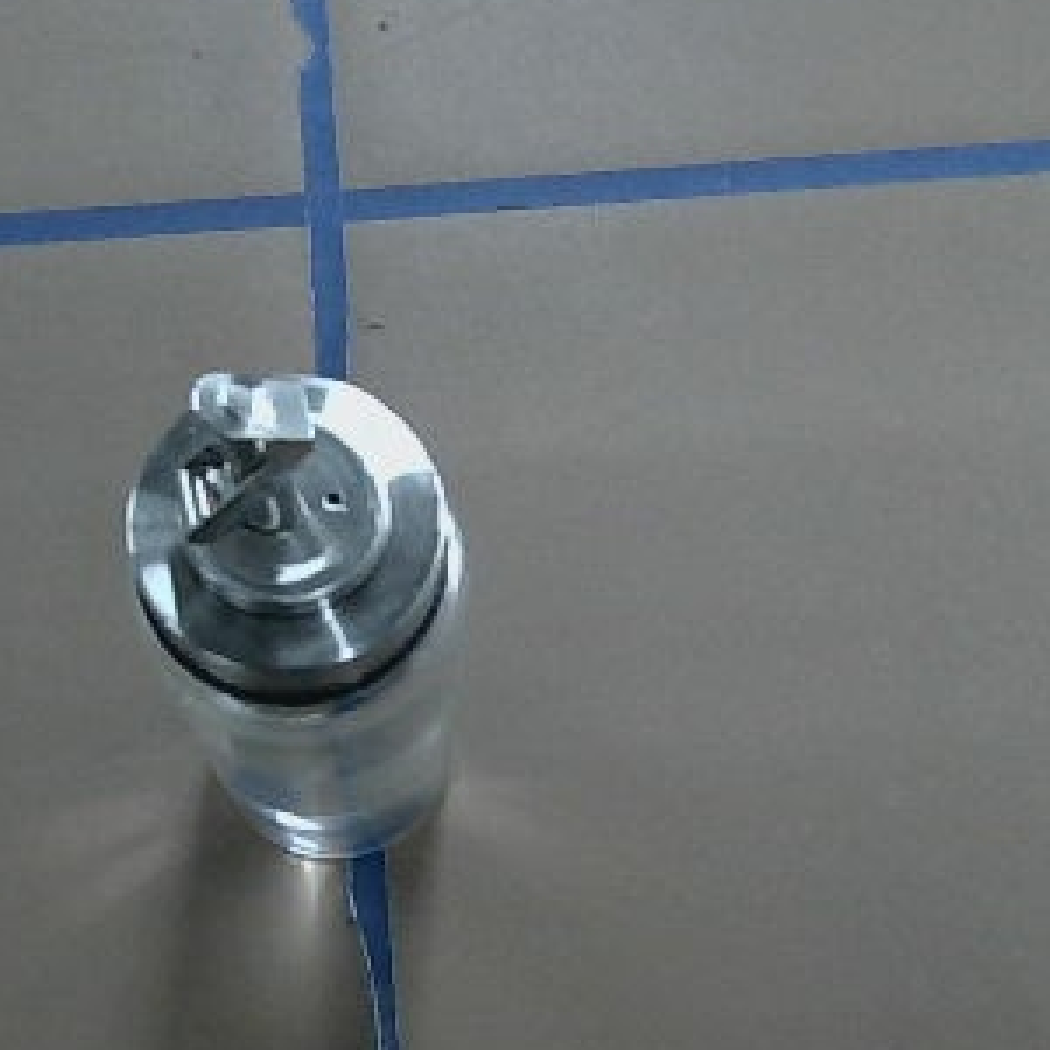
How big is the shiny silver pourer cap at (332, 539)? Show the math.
True span ~ 5.1 cm
Opposite edges: (127, 539), (446, 539)
Span in the image = 446 - 127 = 319 px
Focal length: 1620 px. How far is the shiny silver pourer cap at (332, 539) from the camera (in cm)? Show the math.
Depth = focal length * true span / span in the image = 1620 * 5.1 / 319 = 25.9 cm
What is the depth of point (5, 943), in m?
0.404
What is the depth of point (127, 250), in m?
0.455
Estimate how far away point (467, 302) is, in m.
0.451
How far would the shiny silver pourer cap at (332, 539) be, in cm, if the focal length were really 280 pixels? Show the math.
Depth = focal length * true span / span in the image = 280 * 5.1 / 319 = 4.5 cm
